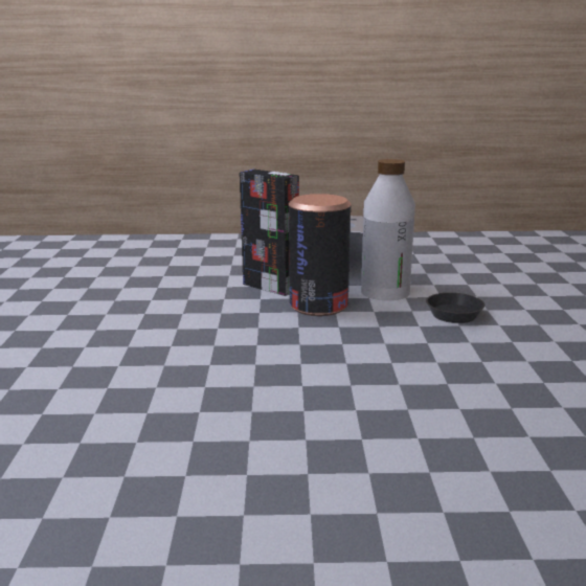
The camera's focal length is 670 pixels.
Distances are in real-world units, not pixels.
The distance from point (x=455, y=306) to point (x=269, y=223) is 22.9 cm.
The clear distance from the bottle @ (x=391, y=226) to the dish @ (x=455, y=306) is 3.8 cm.
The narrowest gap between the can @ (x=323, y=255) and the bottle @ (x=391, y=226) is 3.1 cm.
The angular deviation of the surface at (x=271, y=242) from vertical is 0 degrees.
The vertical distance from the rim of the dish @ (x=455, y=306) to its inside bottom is 1.1 cm.
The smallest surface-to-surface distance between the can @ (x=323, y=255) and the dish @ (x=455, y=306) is 8.5 cm.
